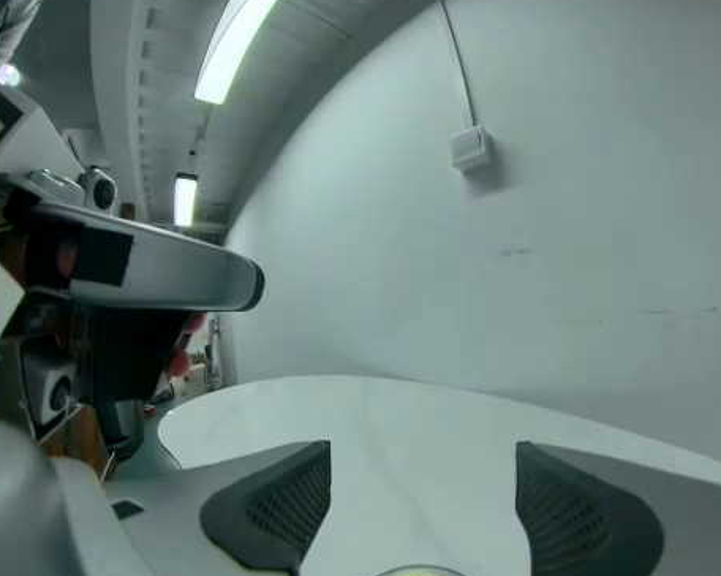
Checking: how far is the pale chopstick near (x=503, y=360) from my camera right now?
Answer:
I can't spot any pale chopstick.
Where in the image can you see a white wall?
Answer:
(x=615, y=212)
